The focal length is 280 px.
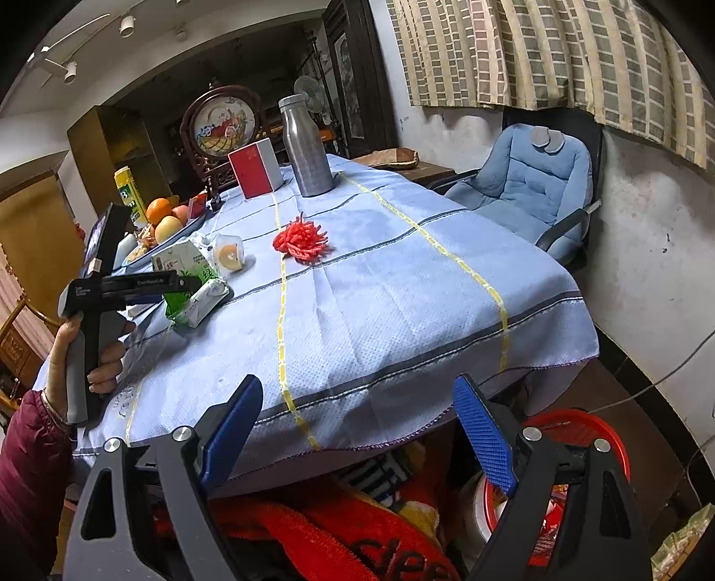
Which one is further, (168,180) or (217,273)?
(168,180)

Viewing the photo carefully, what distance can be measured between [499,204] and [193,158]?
1.070 metres

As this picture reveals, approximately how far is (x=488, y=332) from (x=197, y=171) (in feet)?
2.859

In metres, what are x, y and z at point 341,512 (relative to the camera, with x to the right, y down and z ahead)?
(-0.019, 0.218, 0.224)

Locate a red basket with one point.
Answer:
[612,438]

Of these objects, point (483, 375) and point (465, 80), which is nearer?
point (483, 375)

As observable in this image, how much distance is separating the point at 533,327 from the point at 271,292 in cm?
24.8

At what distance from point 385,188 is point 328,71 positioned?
7.662 ft

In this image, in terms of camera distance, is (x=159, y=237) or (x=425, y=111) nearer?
(x=159, y=237)

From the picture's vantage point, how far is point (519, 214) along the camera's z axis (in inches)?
32.24

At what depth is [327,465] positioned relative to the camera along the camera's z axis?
21.1 centimetres

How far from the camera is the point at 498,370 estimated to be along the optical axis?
19.9 centimetres

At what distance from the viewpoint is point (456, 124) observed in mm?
1125

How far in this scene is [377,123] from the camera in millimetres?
1639

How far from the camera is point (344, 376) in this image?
17.2 cm

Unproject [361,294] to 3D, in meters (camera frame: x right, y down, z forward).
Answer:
(0.002, -0.007, 0.230)

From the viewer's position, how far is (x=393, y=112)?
63.17 inches

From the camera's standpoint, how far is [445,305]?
193mm
